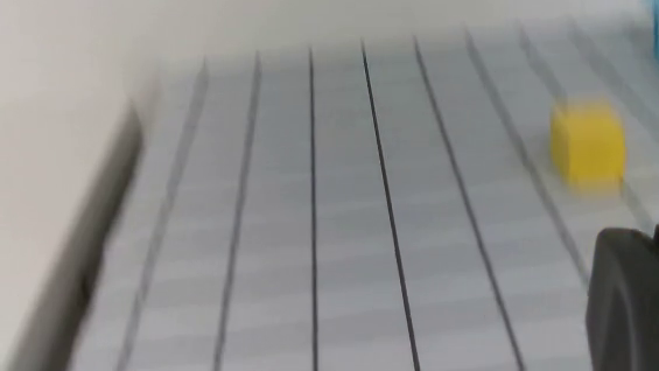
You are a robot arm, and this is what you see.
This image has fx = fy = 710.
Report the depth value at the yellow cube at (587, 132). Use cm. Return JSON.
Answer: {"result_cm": 44.4}
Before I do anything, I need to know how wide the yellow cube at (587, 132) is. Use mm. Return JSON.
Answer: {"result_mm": 49}
